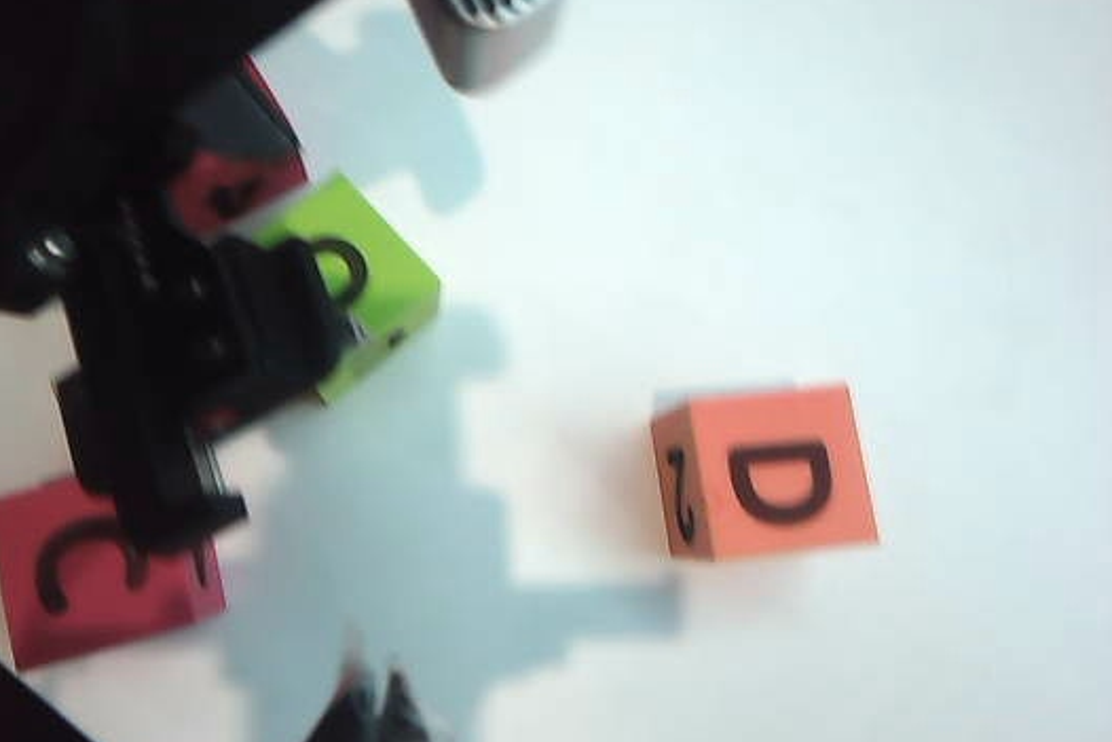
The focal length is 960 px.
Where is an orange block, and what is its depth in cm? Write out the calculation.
Location: (762, 474)
Edge pixels: (659, 484), (861, 461)
Size in the image = sqrt((861 - 659)**2 + (484 - 461)**2) = 203 px
Physical size ~ 6.6 cm
Depth = focal length * physical size / size in the image = 960 * 6.6 / 203 = 31.2 cm
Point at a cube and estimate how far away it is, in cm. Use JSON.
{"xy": [81, 590], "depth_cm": 27.6}
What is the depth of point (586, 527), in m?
0.337
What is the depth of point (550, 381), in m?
0.347
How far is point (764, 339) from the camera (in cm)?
35.5
